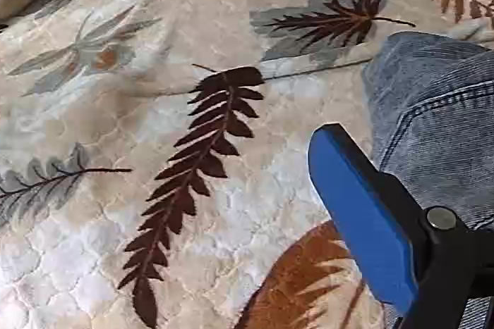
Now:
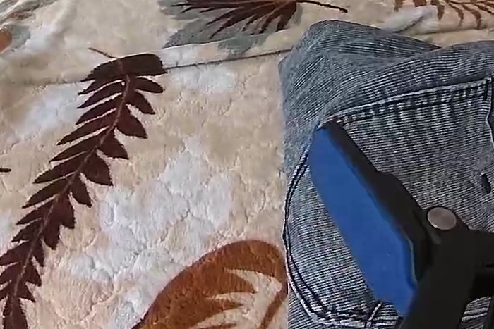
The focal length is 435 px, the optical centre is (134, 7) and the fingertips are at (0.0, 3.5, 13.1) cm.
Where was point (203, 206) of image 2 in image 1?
[306, 190]
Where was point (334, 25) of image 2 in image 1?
[407, 35]
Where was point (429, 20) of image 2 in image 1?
[484, 30]
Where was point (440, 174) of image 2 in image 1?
out of view
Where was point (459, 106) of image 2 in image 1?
out of view
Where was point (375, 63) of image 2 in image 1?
[443, 63]
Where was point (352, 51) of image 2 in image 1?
[424, 55]
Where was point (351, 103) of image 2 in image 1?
[426, 95]
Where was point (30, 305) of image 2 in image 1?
[158, 283]
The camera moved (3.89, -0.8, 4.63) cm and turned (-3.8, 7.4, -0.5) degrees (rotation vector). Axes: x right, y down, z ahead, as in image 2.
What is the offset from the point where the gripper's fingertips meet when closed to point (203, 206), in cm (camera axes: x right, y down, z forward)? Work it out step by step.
Same point in image 1: (306, 190)
Lens distortion: too large to triangulate
Depth ≈ 22.0 cm
Right of the camera ≈ 3.8 cm
Down from the camera ≈ 11.0 cm
From the fingertips = (right, down, depth) − fingertips = (3.8, 11.0, 22.0) − (0.0, 3.5, 13.1) = (3.8, 7.5, 8.9) cm
Between the fingers? no
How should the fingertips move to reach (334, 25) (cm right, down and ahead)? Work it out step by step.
Same point in image 1: (407, 35)
Lens distortion: too large to triangulate
Depth ≈ 24.6 cm
Right of the camera ≈ 12.2 cm
Down from the camera ≈ 1.1 cm
From the fingertips = (right, down, depth) − fingertips = (12.2, 1.1, 24.6) − (0.0, 3.5, 13.1) = (12.2, -2.4, 11.5) cm
Between the fingers? no
